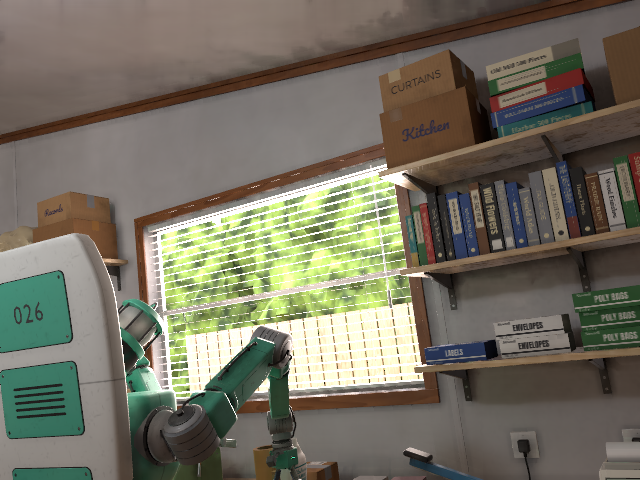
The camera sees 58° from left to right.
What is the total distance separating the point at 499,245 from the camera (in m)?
1.79

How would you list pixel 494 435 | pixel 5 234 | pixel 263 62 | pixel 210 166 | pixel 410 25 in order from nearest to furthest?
pixel 494 435 → pixel 410 25 → pixel 263 62 → pixel 210 166 → pixel 5 234

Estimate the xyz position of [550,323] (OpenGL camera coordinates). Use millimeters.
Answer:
(679, -246, -1713)

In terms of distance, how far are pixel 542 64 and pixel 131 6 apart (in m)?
1.39

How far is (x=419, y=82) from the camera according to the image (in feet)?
6.29

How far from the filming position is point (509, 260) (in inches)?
73.90

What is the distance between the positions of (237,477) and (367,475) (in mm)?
645

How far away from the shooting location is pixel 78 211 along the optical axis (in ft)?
9.45

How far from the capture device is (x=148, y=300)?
9.553 feet

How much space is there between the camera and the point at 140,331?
1.50 meters

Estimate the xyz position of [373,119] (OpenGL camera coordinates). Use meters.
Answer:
(0.214, 0.483, -2.330)

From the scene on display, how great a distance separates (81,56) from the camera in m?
2.47

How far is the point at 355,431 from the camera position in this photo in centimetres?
226.2

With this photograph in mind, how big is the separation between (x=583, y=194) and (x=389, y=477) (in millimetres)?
1239

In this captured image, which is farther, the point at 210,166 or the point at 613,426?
the point at 210,166

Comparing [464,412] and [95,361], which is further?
[464,412]

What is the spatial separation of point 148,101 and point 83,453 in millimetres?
2140

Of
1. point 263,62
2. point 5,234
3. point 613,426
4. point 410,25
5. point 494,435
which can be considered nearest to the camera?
point 613,426

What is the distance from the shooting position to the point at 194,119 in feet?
9.35

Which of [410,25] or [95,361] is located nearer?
[95,361]

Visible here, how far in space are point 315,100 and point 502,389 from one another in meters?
1.37

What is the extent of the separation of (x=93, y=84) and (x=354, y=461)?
209.5cm

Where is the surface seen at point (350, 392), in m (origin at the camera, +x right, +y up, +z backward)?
(0.123, -0.617, -2.352)
